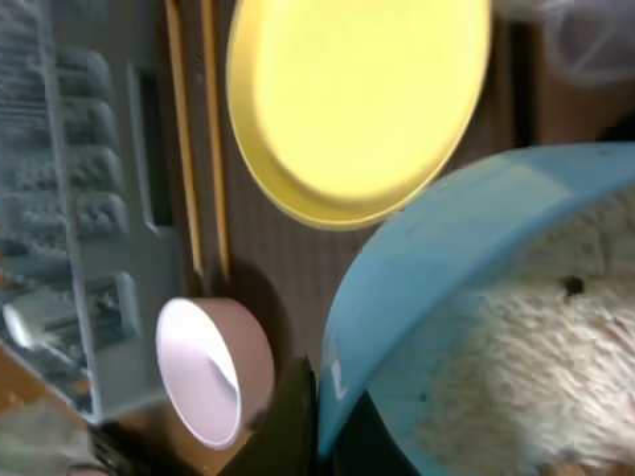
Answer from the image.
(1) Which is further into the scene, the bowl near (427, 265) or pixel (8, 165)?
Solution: Pixel (8, 165), it's more distant.
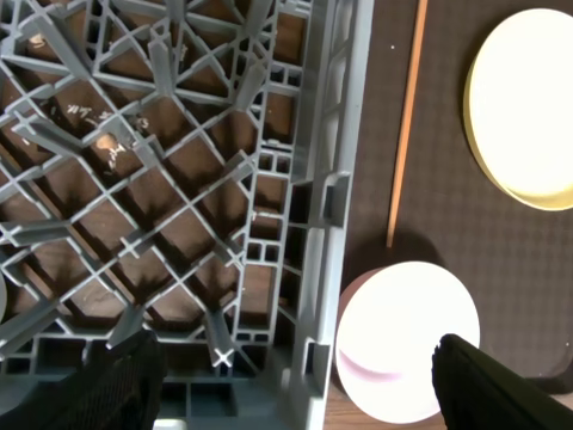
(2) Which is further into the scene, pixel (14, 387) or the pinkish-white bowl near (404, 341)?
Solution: The pinkish-white bowl near (404, 341), it's more distant.
